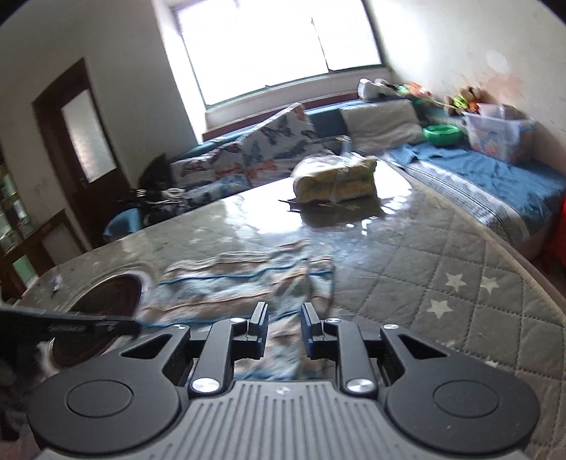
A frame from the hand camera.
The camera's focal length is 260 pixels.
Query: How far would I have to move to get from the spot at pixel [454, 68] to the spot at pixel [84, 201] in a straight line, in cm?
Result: 375.8 centimeters.
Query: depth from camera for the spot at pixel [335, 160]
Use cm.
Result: 53.9 centimeters.
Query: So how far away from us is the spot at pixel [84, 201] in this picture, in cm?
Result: 231.5 centimeters.
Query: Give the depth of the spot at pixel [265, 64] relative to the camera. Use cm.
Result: 232.2 centimeters.
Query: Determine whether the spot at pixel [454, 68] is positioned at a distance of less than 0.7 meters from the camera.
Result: No.
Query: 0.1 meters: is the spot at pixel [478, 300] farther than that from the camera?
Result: Yes.
